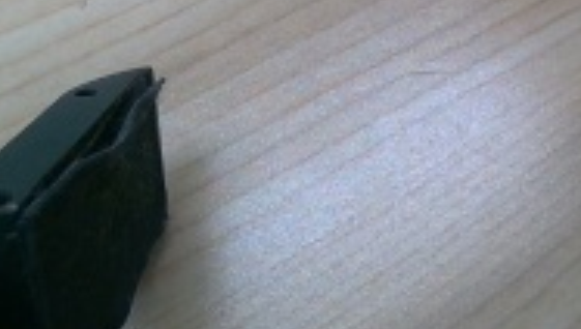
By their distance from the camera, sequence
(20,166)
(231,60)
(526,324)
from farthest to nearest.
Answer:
1. (231,60)
2. (526,324)
3. (20,166)

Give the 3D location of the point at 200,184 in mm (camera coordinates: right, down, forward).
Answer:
(-14, 3, 109)

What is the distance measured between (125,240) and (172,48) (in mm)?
47

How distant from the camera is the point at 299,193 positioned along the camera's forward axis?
4.22 inches

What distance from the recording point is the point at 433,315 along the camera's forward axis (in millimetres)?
98

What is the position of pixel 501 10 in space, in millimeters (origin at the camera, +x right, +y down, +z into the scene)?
(37, -27, 115)

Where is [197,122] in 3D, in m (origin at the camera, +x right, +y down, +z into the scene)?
(-0.015, -0.007, 0.113)

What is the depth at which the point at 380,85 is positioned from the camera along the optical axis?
11.2 cm

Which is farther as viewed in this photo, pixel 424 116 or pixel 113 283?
pixel 424 116

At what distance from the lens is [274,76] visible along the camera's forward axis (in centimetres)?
11.5

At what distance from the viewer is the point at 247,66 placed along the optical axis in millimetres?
116

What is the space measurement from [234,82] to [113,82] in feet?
0.099

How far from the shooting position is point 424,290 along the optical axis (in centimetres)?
10.0

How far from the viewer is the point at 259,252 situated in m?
0.105

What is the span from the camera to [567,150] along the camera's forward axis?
4.12 inches

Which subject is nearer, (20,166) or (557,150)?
(20,166)

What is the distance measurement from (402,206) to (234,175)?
27mm

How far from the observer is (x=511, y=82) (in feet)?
0.360

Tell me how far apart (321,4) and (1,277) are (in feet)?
0.241

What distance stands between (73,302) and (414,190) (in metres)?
0.054

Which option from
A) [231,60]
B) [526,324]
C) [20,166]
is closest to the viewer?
[20,166]
